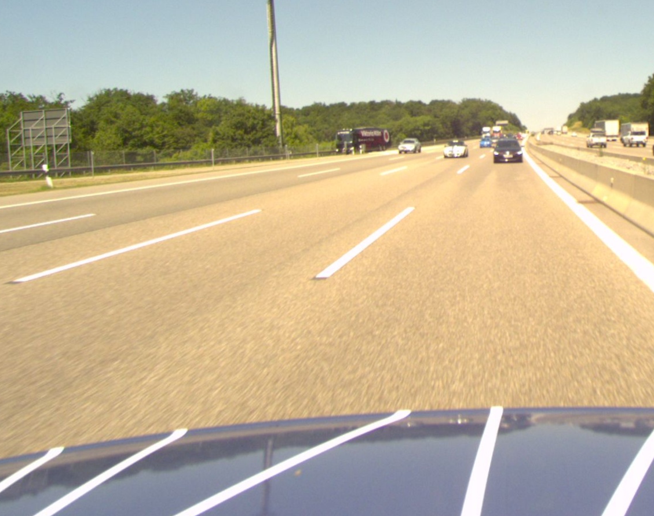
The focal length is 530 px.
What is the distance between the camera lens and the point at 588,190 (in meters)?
12.4

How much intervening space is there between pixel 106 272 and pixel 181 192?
40.8 ft

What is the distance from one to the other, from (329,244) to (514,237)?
3052mm

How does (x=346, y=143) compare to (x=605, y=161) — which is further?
(x=346, y=143)

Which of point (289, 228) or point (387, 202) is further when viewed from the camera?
point (387, 202)

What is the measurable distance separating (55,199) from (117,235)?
33.3 feet

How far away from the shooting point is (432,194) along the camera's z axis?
15.7m

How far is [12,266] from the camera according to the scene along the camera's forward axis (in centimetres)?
952

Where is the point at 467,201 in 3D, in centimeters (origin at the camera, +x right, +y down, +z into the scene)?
(358, -132, 1328)

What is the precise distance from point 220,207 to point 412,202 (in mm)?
4986

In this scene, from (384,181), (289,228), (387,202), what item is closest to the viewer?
(289,228)

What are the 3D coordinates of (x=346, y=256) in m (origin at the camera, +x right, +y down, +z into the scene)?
(0.35, -0.02, 8.12)

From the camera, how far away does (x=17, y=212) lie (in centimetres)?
1708

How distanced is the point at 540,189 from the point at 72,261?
1161 centimetres

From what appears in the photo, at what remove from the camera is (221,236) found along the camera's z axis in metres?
10.7

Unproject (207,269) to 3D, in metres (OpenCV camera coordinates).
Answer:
(-1.44, 0.09, 8.11)

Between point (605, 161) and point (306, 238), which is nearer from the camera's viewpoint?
point (306, 238)

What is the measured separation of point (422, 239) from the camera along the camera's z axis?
8916 mm

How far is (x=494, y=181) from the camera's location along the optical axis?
60.6ft

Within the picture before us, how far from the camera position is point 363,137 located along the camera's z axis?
72.1m

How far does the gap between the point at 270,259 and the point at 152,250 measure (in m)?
2.43

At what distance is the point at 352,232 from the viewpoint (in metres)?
10.1

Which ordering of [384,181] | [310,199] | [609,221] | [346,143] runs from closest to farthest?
[609,221], [310,199], [384,181], [346,143]
